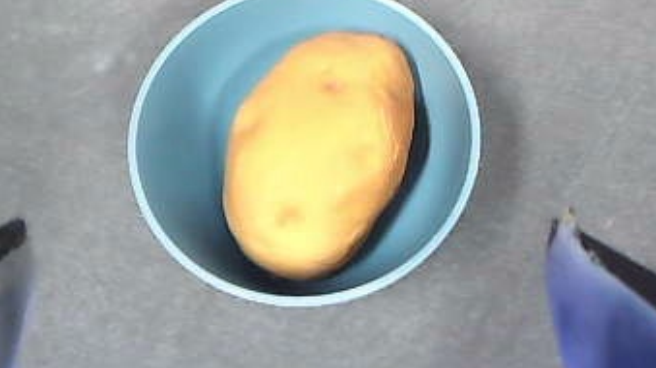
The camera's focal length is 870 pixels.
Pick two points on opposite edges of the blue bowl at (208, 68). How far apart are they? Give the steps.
Physical size ~ 12.1 cm
Edges: (128, 144), (480, 144)
Apparent size = 480 - 128 = 352 px
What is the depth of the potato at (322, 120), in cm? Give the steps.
Physical size ~ 8.9 cm
Edges: (293, 278), (339, 33)
Apparent size = sqrt((339 - 293)**2 + (278 - 33)**2) = 249 px
Depth = focal length * physical size / apparent size = 870 * 8.9 / 249 = 31.1 cm
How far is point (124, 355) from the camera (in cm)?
32.5
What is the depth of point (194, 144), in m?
0.33
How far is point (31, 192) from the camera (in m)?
0.36
